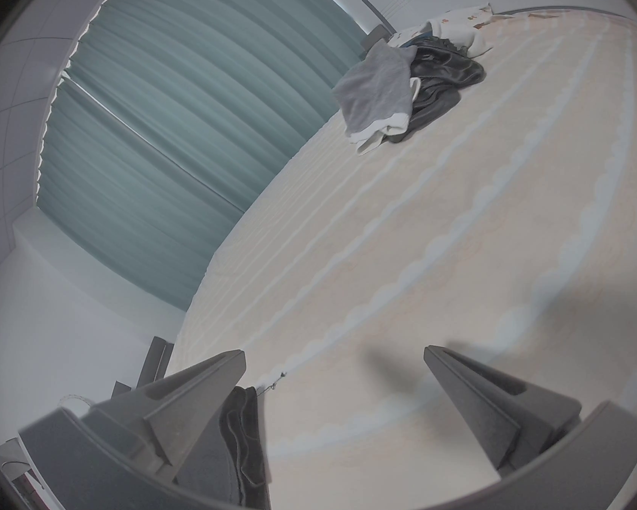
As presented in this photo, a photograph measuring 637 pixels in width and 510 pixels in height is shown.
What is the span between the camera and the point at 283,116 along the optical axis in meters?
1.251

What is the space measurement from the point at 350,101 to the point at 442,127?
0.203 metres

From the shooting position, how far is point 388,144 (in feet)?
0.945

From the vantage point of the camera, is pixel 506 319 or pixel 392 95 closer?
pixel 506 319

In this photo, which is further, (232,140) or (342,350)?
(232,140)

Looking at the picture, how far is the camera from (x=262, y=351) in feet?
0.781

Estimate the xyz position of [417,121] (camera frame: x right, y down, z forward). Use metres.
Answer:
(0.143, -0.196, 0.232)

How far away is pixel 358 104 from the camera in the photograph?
1.039 feet

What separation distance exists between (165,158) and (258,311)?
171.8 centimetres

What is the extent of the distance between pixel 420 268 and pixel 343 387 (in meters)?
0.108

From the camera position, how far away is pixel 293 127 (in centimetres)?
131.2

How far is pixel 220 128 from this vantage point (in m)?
1.224

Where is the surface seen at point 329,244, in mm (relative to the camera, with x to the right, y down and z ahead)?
(14, -14, 256)

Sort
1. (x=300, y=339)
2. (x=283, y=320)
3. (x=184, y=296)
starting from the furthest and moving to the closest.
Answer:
1. (x=184, y=296)
2. (x=283, y=320)
3. (x=300, y=339)

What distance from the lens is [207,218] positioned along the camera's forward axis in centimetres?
162.2

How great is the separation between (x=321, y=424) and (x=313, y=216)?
29.8 cm

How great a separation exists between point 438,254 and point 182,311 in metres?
2.827

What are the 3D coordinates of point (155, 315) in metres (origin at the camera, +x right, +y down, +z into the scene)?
(-1.914, 0.700, 1.869)

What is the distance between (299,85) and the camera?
113.2cm

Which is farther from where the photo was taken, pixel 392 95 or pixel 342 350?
pixel 392 95

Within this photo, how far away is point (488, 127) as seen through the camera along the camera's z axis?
0.141 meters

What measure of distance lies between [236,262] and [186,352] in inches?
14.50

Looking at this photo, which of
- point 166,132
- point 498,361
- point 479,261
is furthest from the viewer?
point 166,132
